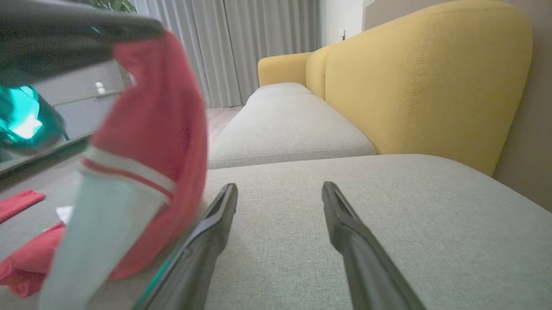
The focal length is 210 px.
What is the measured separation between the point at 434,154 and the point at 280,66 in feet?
7.843

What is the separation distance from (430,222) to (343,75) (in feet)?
3.170

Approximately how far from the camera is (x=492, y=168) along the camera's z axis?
58.4 cm

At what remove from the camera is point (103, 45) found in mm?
99

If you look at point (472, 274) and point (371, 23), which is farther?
point (371, 23)

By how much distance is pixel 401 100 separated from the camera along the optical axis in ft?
1.787

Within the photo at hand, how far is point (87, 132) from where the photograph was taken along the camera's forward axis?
2.113 metres

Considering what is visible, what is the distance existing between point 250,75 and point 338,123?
3148mm

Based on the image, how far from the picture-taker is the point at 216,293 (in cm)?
19.7

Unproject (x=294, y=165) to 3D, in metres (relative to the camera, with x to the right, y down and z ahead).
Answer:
(0.037, -0.014, 0.439)

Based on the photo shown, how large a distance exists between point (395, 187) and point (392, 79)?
1.263 ft

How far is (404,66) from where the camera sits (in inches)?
20.47

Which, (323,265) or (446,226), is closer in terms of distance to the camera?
(323,265)

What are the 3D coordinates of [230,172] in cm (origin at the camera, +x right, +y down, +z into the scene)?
(-9.4, 0.1, 43.2)

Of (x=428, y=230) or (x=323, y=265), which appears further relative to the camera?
(x=428, y=230)

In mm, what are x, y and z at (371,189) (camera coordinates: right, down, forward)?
(146, 27, 327)

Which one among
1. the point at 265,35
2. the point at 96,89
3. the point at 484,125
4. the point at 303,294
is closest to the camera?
the point at 303,294

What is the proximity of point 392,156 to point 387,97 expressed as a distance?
0.239 metres

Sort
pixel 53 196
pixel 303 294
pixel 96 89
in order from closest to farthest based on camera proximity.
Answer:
pixel 303 294 < pixel 53 196 < pixel 96 89

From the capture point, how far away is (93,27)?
9.3 centimetres

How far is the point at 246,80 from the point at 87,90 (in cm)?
215.1

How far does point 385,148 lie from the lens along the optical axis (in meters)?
0.632

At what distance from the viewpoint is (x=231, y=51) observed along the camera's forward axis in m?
3.349
